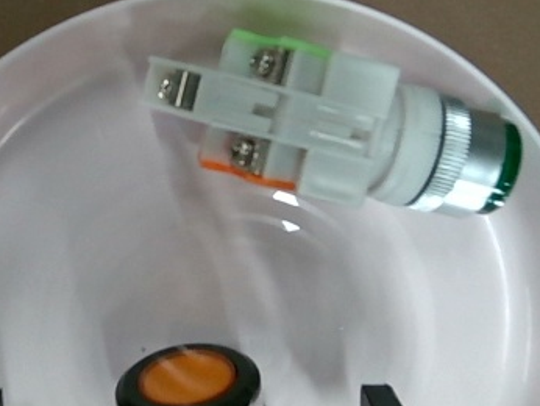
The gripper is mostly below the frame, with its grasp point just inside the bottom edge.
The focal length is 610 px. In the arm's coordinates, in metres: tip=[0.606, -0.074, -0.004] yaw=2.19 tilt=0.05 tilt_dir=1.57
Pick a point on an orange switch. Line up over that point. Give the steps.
Orange switch: at (184, 398)
Going straight down, the gripper lands at: (182, 397)
Offset right in the image ≈ 0.001 m
Offset up in the image ≈ 0.015 m
Image right, in the arm's axes = (cos(yaw), sin(yaw)) = (cos(2.19), sin(2.19)) = (-0.580, 0.814)
Image up, in the arm's axes = (-sin(yaw), cos(yaw)) = (-0.814, -0.580)
Move = offset right · image right + offset up · image up = 0.001 · (-0.580, 0.814) + 0.015 · (-0.814, -0.580) = (-0.013, -0.008) m
Goal = tip + move = (0.606, -0.074) + (-0.013, -0.008) = (0.593, -0.082) m
Length of the move = √((-0.013)² + (-0.008)²) = 0.015 m
Lined up to begin with (within 0.02 m)? 0.015 < 0.02, so yes
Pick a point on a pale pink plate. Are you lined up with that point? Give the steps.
Pale pink plate: at (0, 255)
Going straight down, the gripper lands at: (182, 397)
Offset right in the image ≈ -0.046 m
Offset up in the image ≈ 0.041 m
Image right, in the arm's axes = (cos(yaw), sin(yaw)) = (cos(2.19), sin(2.19)) = (-0.580, 0.814)
Image up, in the arm's axes = (-sin(yaw), cos(yaw)) = (-0.814, -0.580)
Move = offset right · image right + offset up · image up = -0.046 · (-0.580, 0.814) + 0.041 · (-0.814, -0.580) = (-0.007, -0.061) m
Goal = tip + move = (0.606, -0.074) + (-0.007, -0.061) = (0.599, -0.135) m
Length of the move = √((-0.007)² + (-0.061)²) = 0.061 m
Lined up (within 0.02 m)? 0.061 ≥ 0.02, so no
